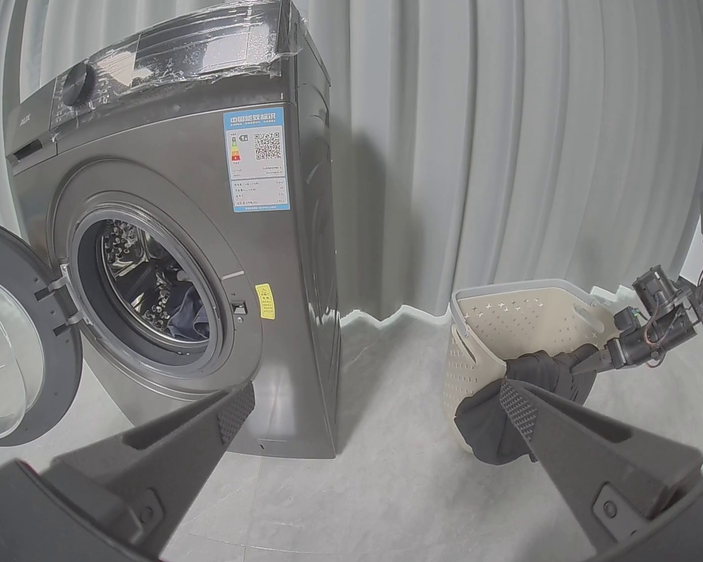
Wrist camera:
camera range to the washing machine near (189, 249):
32 cm
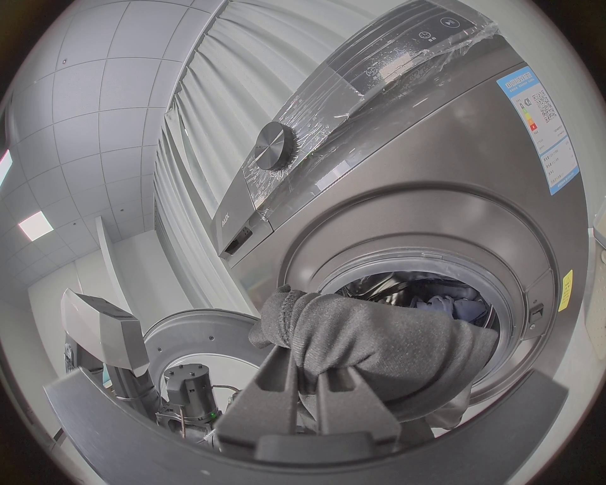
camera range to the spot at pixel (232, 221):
28 cm
